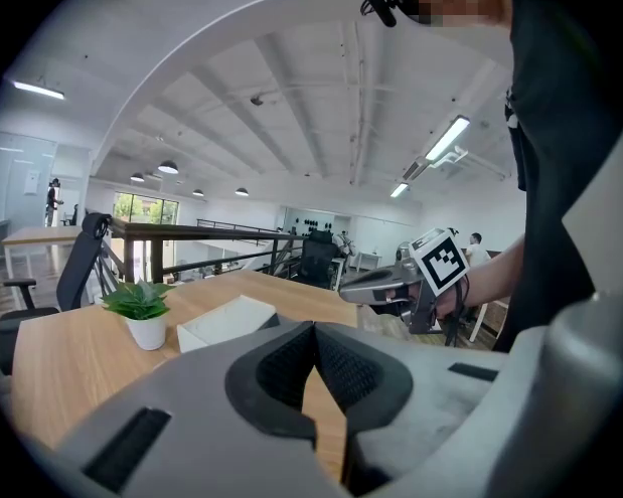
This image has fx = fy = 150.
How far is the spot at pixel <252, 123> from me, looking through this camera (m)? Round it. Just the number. 3.1
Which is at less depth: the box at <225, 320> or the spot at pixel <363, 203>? box at <225, 320>
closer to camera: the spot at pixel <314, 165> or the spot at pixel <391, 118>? spot at pixel <391, 118>
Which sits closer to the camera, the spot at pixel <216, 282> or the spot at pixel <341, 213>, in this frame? spot at pixel <216, 282>
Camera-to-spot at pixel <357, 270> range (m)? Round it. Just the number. 5.6
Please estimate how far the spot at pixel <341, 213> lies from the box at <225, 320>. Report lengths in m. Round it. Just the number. 5.6
